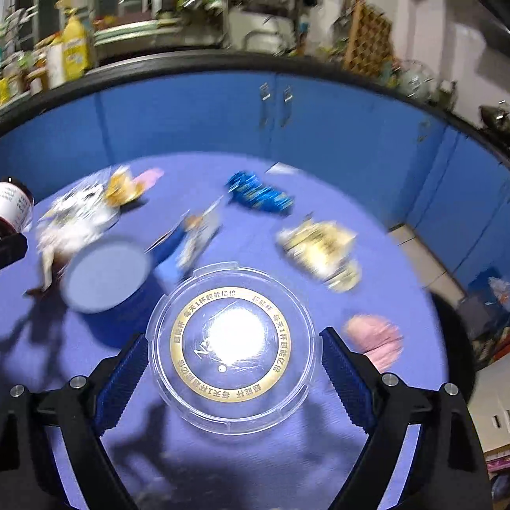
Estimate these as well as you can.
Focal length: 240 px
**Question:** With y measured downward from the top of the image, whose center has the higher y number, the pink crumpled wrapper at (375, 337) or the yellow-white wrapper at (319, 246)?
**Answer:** the pink crumpled wrapper

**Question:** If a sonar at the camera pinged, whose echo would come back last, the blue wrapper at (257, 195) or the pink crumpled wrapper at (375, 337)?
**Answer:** the blue wrapper

